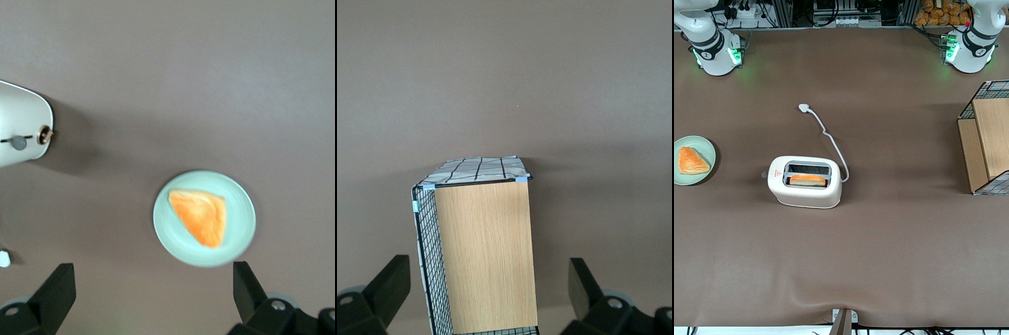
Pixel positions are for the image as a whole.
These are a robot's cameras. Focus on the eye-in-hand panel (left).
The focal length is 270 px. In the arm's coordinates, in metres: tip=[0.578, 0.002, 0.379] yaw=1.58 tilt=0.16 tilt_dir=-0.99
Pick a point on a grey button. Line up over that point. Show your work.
Grey button: pixel (18, 144)
Spot straight below the gripper: (196, 152)
Offset right in the picture ≈ -0.277 m
Offset up in the picture ≈ 0.037 m
Picture right, in the arm's axes = (cos(yaw), sin(yaw)) = (cos(1.58), sin(1.58)) = (-0.009, 1.000)
Picture up, in the arm's axes = (-sin(yaw), cos(yaw)) = (-1.000, -0.009)
Move = offset right × picture right + offset up × picture up = -0.277 × (-0.009, 1.000) + 0.037 × (-1.000, -0.009) = (-0.035, -0.277) m
Target = tip + move = (0.578, 0.002) + (-0.035, -0.277) = (0.543, -0.275) m
Length of the move = √((-0.035)² + (-0.277)²) = 0.279 m
Lined up already (within 0.02 m)? 0.279 ≥ 0.02, so no
